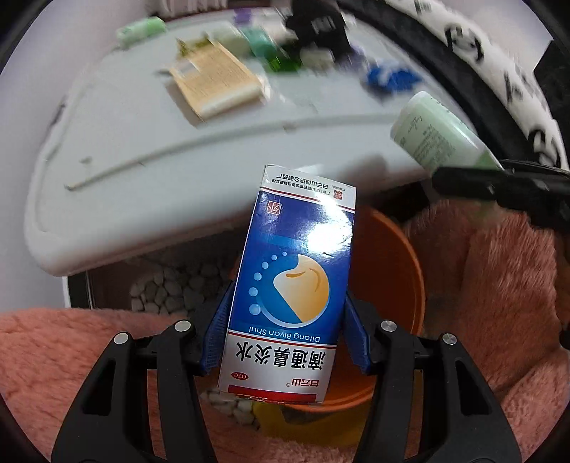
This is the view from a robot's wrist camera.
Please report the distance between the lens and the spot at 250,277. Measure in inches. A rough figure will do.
Looking through the camera, the spot at 250,277 is about 4 inches away.

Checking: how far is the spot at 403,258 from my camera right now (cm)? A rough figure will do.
The spot at 403,258 is at a depth of 26 centimetres.

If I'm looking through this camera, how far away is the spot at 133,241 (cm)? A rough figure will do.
The spot at 133,241 sits 14 centimetres from the camera.

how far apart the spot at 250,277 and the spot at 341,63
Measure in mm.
The spot at 341,63 lies at a distance from the spot at 250,277 of about 307 millimetres.

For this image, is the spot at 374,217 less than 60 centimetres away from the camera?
Yep.

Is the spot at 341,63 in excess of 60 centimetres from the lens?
Nope.

